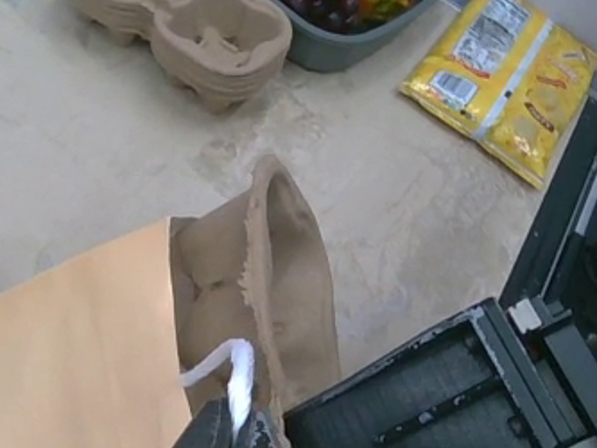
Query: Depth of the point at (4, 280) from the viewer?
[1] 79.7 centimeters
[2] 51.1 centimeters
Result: 2
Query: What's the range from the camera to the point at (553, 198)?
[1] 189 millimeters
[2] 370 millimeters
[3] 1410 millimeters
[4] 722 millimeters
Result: 4
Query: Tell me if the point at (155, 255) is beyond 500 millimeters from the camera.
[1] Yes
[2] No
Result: 2
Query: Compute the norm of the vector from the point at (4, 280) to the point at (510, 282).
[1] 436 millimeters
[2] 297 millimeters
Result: 1
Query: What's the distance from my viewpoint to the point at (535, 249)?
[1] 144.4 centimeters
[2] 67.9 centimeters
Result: 2
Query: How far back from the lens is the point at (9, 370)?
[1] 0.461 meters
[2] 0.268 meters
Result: 2
